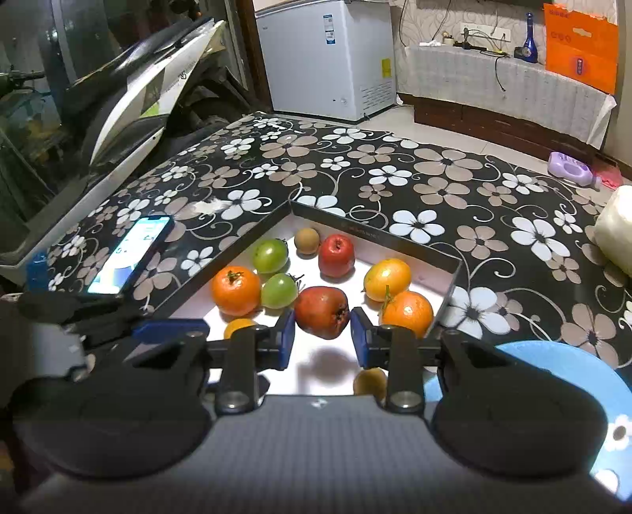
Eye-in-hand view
If this photo were mirrored by mistake, on which side of the red fruit at (x=336, y=257) would the phone appear, left or right?
A: right B: left
A
Which direction, left or right in the image, do you nudge the phone to move it farther from the red fruit at (x=336, y=257)?
A: right B: left
B
